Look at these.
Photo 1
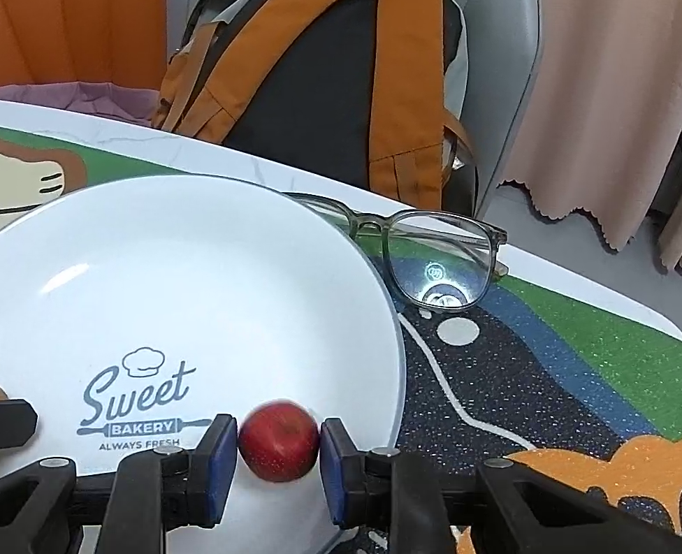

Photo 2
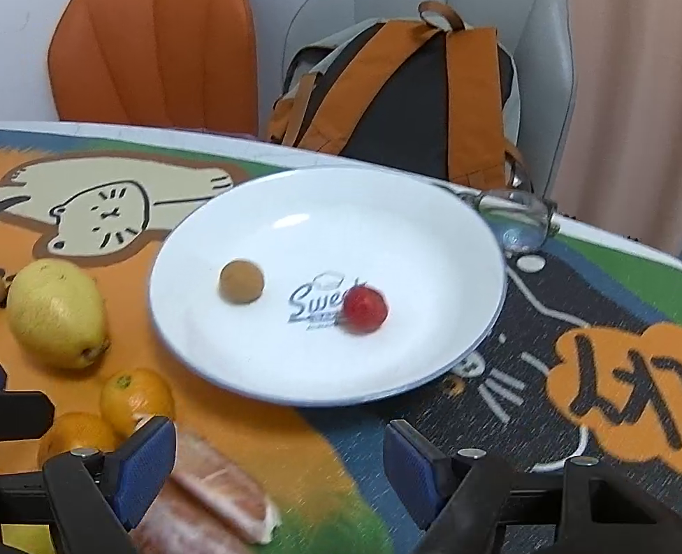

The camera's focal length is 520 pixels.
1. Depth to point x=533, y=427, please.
~25.5 centimeters
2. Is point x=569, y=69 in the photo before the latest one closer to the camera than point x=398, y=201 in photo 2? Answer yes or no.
no
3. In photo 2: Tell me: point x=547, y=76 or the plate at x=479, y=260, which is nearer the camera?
the plate at x=479, y=260
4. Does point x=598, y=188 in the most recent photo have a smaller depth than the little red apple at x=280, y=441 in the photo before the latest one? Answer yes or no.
no
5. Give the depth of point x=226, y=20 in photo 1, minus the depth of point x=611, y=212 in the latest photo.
-89.4 centimeters
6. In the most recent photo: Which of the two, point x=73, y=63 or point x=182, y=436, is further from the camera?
point x=73, y=63
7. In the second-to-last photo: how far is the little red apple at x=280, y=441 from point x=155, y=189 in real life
~15.9 centimeters
